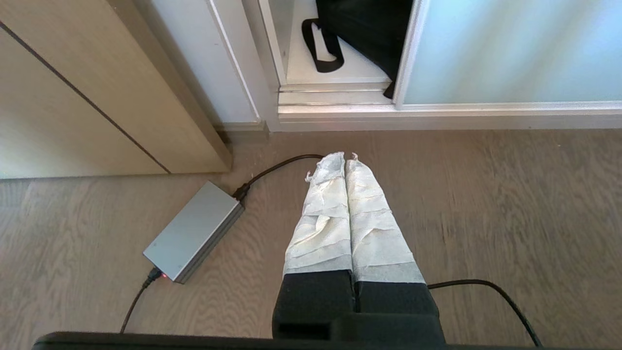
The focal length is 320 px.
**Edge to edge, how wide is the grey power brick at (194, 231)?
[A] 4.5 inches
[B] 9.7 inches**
[A]

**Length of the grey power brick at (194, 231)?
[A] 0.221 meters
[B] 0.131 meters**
[A]

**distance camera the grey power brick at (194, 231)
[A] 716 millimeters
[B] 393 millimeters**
[A]

